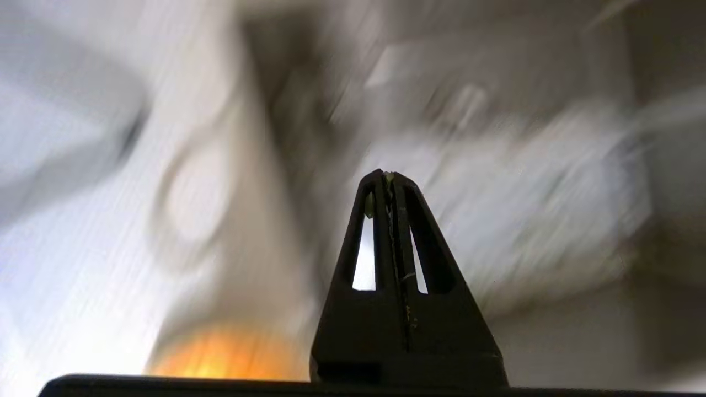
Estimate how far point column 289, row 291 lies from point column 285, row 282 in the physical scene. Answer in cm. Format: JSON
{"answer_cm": 0.8}
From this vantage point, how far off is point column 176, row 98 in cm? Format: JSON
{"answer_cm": 27.0}
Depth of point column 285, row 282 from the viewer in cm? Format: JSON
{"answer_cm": 27.4}
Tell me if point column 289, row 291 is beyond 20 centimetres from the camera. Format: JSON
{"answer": true}
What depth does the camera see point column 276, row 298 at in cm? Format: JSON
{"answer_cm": 27.2}
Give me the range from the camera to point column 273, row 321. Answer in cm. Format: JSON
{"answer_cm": 26.9}
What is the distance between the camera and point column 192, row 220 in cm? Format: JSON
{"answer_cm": 26.8}
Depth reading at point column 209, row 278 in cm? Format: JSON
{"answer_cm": 26.6}
